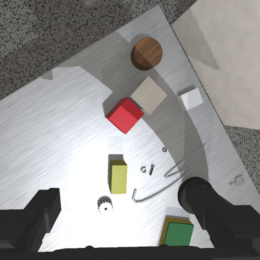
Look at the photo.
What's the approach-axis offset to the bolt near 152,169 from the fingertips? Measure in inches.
12.3 inches
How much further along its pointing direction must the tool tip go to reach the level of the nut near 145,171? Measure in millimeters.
312 millimeters
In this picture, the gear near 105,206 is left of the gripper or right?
left
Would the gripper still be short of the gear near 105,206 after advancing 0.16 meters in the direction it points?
yes
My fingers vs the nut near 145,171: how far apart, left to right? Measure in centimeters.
right by 4.6 centimeters
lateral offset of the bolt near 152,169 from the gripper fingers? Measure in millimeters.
right by 62 millimeters
